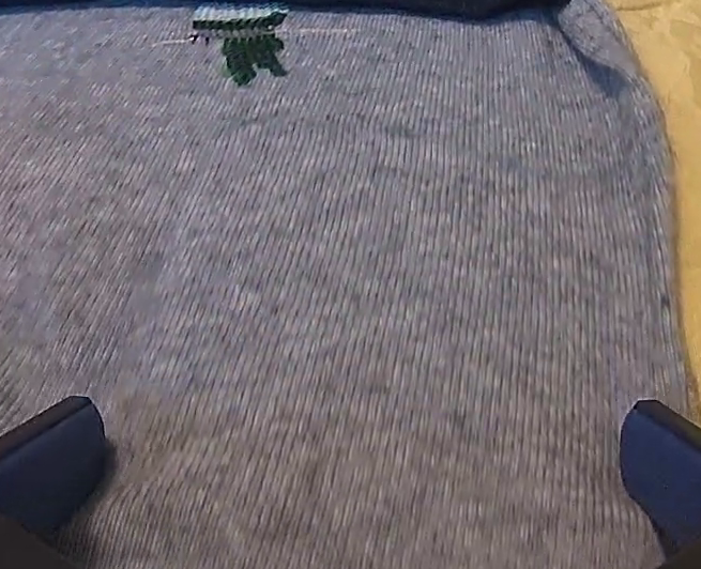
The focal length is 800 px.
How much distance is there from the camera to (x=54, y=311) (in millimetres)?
170

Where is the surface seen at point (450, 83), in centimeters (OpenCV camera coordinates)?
(3.1, -6.2, 24.0)

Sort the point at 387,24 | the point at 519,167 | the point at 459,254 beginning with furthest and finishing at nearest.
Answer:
the point at 387,24, the point at 519,167, the point at 459,254

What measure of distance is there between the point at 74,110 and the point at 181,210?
6.2cm

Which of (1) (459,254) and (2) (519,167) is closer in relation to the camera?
(1) (459,254)

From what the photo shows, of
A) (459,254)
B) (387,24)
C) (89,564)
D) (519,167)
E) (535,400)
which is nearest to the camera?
(89,564)

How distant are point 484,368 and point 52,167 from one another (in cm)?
12.9

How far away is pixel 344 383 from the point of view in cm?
15.8

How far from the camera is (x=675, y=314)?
0.549 feet

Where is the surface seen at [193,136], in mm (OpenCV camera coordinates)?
(-45, -42, 220)

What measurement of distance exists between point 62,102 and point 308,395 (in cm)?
13.5

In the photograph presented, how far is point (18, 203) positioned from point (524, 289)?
13.0cm

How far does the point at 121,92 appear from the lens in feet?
0.774

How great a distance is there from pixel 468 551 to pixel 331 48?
0.179 meters

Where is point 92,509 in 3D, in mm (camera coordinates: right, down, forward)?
(-47, 41, 135)

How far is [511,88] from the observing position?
0.239 meters

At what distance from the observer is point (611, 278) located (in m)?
0.178

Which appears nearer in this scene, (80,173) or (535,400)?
(535,400)

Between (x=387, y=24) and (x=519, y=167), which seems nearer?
(x=519, y=167)

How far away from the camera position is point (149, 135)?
22.0cm

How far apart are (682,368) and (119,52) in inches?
7.95

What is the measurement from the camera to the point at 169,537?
132 mm

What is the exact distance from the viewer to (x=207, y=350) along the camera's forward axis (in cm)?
16.4
